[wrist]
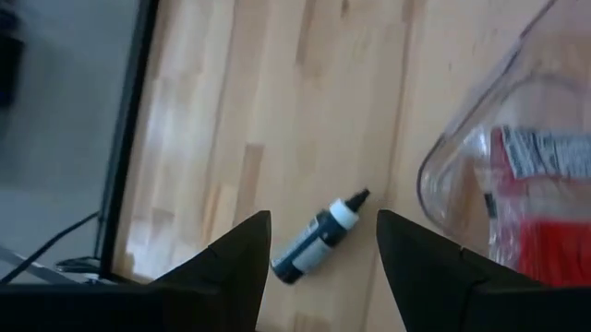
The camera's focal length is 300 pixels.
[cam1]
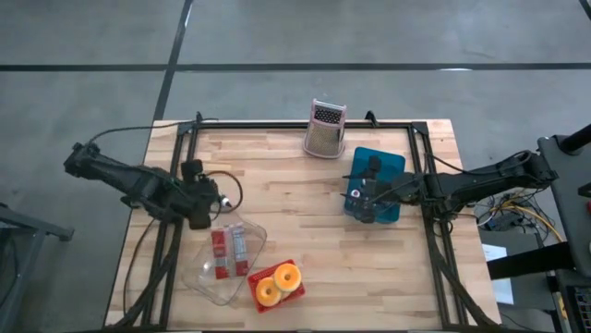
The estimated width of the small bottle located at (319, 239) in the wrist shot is 3.1 centimetres.
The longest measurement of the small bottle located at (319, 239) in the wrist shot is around 11.8 centimetres.
